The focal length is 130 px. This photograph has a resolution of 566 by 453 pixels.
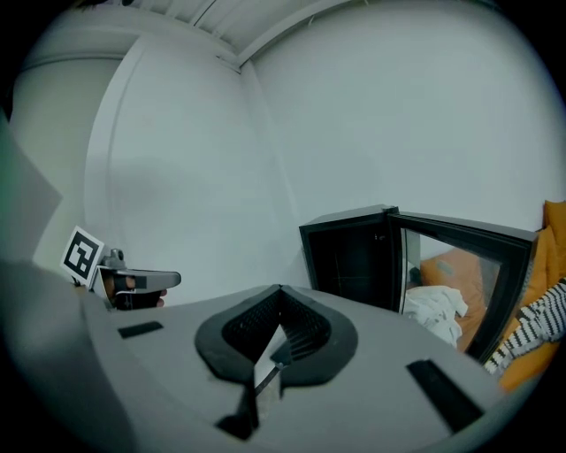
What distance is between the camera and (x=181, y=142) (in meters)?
0.507

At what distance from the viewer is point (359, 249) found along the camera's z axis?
67.8 centimetres

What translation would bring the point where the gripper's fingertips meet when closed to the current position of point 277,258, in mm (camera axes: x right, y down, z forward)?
(-30, 209, 820)

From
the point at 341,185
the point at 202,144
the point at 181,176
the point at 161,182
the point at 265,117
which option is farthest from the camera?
the point at 265,117

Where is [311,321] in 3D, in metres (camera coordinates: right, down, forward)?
(0.018, 0.061, 0.070)

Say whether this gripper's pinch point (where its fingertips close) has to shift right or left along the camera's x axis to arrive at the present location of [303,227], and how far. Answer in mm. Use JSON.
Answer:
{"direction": "right", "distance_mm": 98}

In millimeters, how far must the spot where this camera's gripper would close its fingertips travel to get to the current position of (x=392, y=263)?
461

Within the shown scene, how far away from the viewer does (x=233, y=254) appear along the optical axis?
666mm

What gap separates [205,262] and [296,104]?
113.5 centimetres

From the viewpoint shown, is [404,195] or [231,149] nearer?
[404,195]

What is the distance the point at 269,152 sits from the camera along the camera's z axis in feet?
3.010

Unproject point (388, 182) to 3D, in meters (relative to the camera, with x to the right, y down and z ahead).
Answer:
(0.580, -0.214, 0.600)

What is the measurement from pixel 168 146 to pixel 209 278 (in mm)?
644

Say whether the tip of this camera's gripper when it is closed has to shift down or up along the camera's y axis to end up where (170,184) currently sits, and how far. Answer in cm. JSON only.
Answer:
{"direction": "up", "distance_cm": 21.4}

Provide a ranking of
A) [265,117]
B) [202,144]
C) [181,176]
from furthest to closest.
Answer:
1. [265,117]
2. [202,144]
3. [181,176]

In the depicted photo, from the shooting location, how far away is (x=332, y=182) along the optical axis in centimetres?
77.1

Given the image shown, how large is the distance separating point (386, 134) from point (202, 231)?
1.073 meters

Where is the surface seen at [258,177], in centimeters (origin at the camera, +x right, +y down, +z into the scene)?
(-16.8, -31.4, 90.9)

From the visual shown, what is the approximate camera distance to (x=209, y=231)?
1.919 feet

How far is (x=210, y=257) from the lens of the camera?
22.47 inches

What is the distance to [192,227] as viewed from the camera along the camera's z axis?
524 mm

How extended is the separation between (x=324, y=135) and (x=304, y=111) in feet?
0.804

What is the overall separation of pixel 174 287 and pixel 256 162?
0.895 m

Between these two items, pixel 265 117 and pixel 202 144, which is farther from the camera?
pixel 265 117

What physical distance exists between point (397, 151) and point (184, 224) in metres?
1.108

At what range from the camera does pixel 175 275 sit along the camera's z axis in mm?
176

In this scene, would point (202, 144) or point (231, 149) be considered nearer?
point (202, 144)
